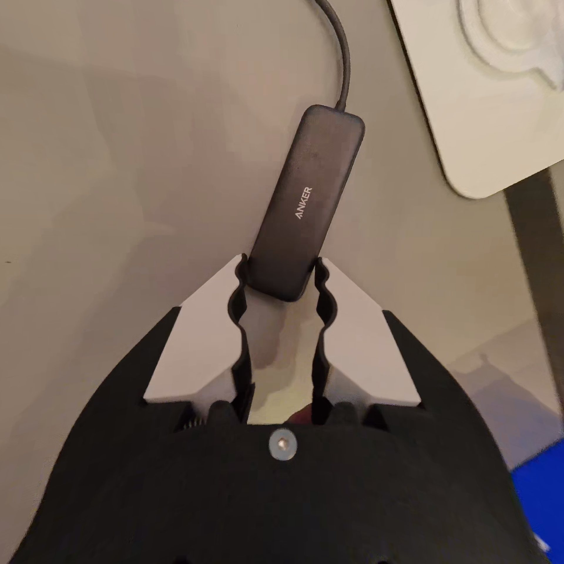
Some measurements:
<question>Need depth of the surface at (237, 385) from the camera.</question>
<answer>7.2 cm</answer>
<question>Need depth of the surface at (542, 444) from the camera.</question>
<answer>21.7 cm</answer>
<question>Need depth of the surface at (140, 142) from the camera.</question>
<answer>14.1 cm</answer>
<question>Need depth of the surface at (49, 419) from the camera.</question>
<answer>14.5 cm</answer>
